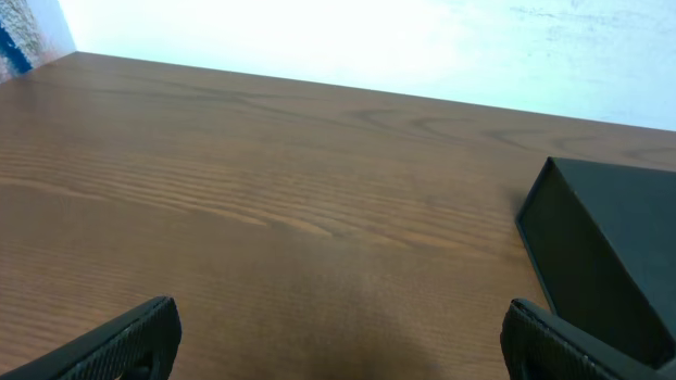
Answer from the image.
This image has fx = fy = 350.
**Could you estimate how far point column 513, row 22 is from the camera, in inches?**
around 21.2 in

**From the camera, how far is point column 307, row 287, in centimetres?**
around 28.0 cm

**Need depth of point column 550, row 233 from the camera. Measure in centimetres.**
around 30.1 cm

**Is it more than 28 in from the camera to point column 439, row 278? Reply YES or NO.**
NO

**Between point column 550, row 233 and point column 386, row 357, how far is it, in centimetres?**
around 17.9 cm

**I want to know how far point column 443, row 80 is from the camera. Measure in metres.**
around 0.600 m

